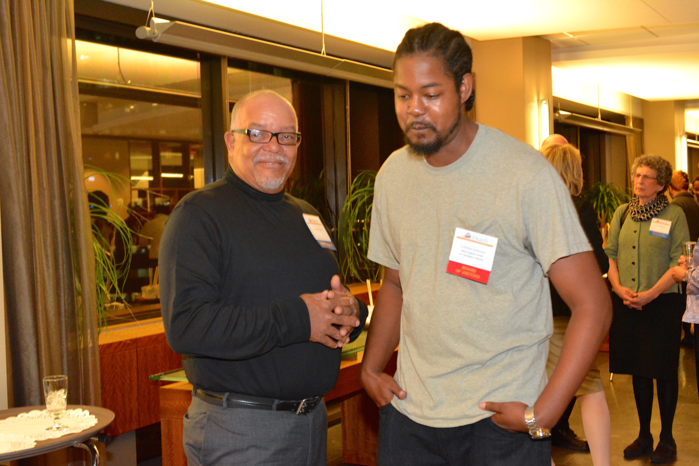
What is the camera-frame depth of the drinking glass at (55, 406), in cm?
206.4
